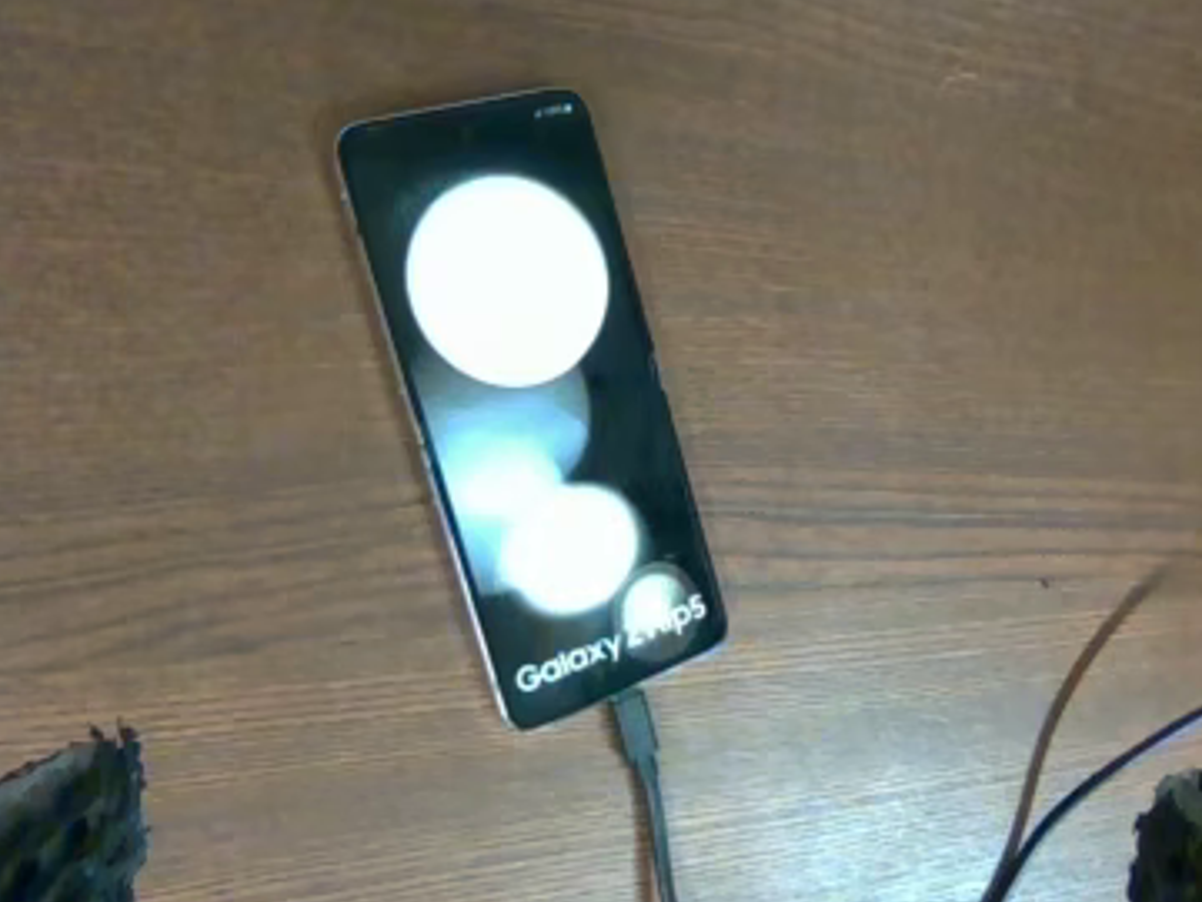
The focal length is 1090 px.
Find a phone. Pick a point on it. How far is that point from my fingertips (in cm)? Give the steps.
Where the fingertips would meet: at (651, 821), depth ≈ 9.5 cm
Phone: at (472, 178), depth ≈ 28.6 cm
Ahead = object depth - fingertip depth = 28.6 - 9.5 = 19.1 cm
Right of the fingertips ≈ -4.9 cm
Down from the fingertips ≈ -10.2 cm
Straight-line distance = sqrt(ahead^2 + right^2 + down^2) = sqrt(19.1^2 + (-4.9)^2 + (-10.2)^2) = 22.2 cm
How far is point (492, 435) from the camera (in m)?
0.29
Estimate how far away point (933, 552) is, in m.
0.36
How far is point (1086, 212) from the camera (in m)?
0.40
